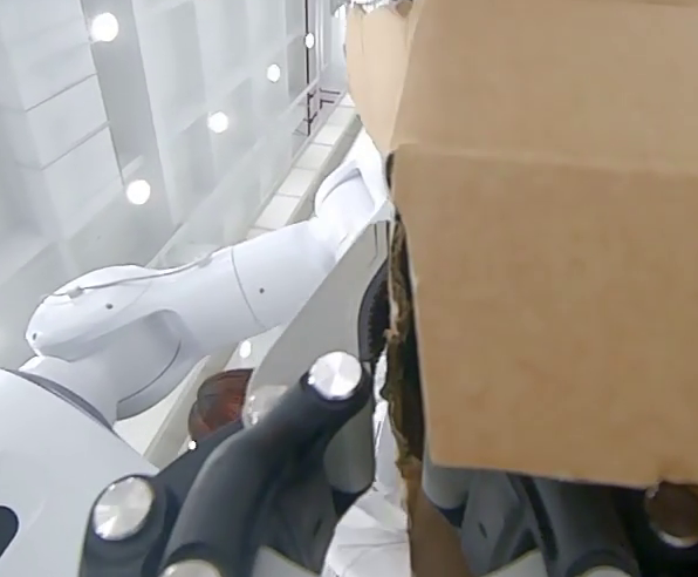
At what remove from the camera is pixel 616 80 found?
0.247 feet

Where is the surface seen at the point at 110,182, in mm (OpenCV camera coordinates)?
(-1959, -876, 4745)

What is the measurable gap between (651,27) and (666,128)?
38mm

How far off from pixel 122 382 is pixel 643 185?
1.786 feet

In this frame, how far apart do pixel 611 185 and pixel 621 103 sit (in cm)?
2.0

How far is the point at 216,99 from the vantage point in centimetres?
559.4

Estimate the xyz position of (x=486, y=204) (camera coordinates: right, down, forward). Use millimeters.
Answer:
(15, -9, 60)

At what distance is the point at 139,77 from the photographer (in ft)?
15.304

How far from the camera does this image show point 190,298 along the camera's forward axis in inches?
20.60

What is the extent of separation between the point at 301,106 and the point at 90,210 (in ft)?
10.731

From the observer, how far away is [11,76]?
12.592ft

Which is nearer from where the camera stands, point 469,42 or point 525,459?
point 525,459

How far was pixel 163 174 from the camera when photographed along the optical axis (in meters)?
5.125

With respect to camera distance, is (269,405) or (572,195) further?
(269,405)

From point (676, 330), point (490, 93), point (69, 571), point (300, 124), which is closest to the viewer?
point (676, 330)

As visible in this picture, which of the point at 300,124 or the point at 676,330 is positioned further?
the point at 300,124

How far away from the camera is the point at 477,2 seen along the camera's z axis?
0.324 feet

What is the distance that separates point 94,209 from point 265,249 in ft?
15.176

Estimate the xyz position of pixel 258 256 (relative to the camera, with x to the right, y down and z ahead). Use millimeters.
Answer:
(-80, -29, 506)

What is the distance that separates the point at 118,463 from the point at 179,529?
0.384m

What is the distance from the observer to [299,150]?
6.994 metres

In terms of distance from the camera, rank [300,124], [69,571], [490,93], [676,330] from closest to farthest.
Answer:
[676,330]
[490,93]
[69,571]
[300,124]

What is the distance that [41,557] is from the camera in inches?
13.91
